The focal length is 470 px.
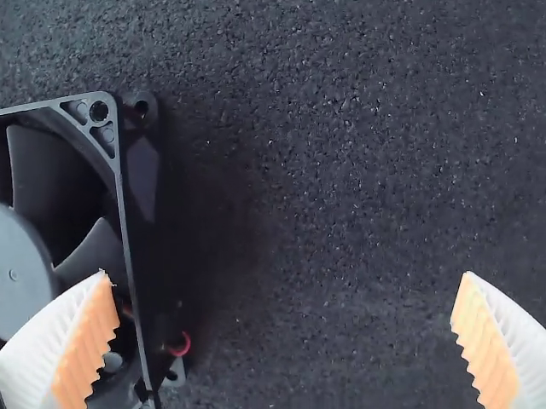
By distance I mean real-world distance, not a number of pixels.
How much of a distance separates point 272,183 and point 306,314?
0.131 ft

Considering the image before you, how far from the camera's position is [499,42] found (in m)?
0.11

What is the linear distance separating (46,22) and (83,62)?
0.02 metres

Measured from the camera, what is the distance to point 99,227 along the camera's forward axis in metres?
0.10

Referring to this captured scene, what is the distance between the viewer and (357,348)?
0.14 meters

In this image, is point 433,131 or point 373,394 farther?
point 373,394

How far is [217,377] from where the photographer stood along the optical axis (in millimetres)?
144

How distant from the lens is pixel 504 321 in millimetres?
100

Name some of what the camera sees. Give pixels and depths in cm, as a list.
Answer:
- fan [77,247]: 10.4 cm

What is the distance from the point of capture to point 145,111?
121 millimetres

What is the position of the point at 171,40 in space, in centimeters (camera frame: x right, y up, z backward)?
(-3.0, 4.8, -11.9)

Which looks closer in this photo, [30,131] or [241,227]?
[30,131]

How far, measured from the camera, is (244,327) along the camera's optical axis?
13.8 centimetres

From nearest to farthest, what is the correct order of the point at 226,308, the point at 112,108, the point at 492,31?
the point at 112,108, the point at 492,31, the point at 226,308

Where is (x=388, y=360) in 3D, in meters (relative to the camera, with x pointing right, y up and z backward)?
(0.034, -0.045, -0.137)

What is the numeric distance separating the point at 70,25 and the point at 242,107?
2.44 inches

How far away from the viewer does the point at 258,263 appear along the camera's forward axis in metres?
0.13
